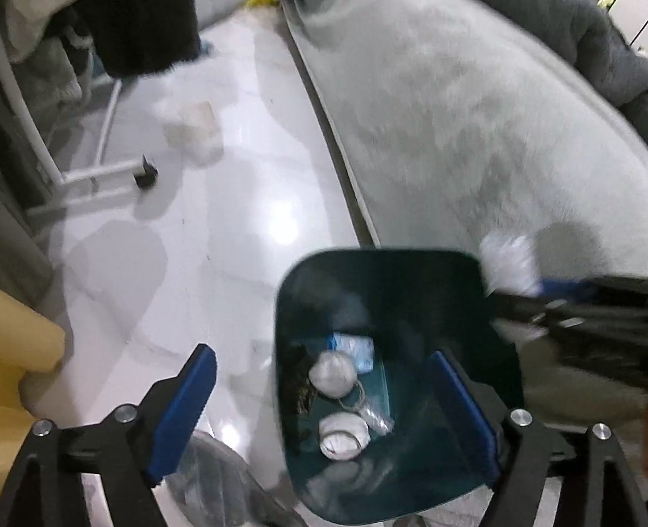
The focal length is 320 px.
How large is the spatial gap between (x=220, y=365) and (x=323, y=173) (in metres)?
0.436

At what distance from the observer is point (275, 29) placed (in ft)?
3.092

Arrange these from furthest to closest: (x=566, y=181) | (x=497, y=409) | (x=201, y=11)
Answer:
(x=201, y=11)
(x=566, y=181)
(x=497, y=409)

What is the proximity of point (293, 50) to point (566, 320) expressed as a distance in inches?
42.76

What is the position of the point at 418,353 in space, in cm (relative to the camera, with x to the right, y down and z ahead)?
(14.3, 13.4, 45.3)

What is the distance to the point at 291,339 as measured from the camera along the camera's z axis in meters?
0.487

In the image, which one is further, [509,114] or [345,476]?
[345,476]

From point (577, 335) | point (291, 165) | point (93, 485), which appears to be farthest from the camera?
point (291, 165)

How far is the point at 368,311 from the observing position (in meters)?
0.435

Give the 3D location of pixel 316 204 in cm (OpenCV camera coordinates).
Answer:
(-1.4, -11.7, 63.0)

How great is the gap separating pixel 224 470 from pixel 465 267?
1.338ft

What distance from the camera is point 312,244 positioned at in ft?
1.931

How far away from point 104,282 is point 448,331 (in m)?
0.550

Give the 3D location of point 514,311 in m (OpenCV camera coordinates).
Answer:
(0.107, 0.027, 0.155)

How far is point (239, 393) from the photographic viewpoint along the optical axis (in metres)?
0.455

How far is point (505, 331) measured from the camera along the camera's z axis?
0.539ft

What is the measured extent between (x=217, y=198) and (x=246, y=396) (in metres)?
0.367

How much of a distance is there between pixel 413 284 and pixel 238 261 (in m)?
0.324

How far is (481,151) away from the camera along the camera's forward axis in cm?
27.7

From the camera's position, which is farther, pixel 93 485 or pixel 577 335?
pixel 93 485

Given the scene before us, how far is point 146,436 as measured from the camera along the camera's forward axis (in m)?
0.063

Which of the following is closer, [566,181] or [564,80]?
[566,181]

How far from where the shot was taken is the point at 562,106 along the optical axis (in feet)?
0.725
